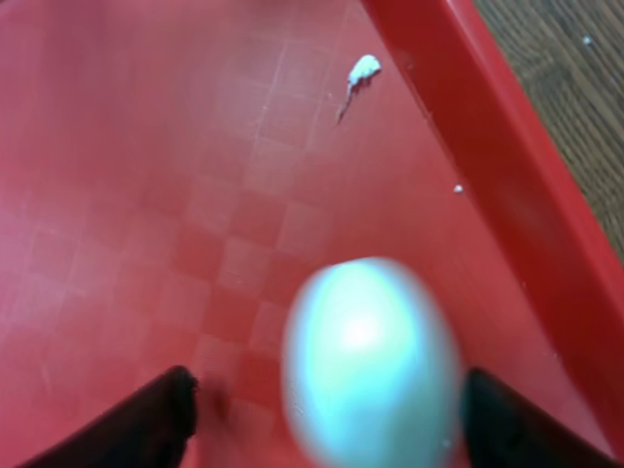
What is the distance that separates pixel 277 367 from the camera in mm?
105

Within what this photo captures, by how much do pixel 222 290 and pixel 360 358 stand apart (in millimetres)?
39

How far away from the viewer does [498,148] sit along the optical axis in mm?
91

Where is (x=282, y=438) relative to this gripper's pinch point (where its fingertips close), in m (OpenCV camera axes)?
(-0.010, 0.016, 0.010)

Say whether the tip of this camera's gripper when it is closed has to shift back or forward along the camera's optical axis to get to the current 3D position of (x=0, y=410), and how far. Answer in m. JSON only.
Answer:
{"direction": "forward", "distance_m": 0.019}

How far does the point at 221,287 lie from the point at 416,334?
49mm

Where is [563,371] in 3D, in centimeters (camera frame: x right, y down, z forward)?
(5.9, 3.2, 9.7)

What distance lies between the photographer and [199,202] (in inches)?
4.23

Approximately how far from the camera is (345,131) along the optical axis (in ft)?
0.34

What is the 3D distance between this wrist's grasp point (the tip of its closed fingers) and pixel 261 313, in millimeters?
24

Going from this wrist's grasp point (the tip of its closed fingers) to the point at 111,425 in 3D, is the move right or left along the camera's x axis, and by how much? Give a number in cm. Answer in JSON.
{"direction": "left", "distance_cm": 3.4}

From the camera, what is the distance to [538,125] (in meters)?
0.09

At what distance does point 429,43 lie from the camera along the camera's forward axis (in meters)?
0.09

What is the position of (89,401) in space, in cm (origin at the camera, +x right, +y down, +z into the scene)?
(-5.8, 4.3, 11.1)

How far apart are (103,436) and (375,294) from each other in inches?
2.27

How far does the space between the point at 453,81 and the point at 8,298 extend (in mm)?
125

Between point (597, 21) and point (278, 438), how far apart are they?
127mm

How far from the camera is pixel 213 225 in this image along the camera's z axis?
107mm

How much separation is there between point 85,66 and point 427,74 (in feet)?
0.29

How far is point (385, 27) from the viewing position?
10.1cm

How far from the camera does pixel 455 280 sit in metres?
0.10

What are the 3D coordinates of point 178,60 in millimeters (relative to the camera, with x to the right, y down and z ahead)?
(-34, -44, 108)
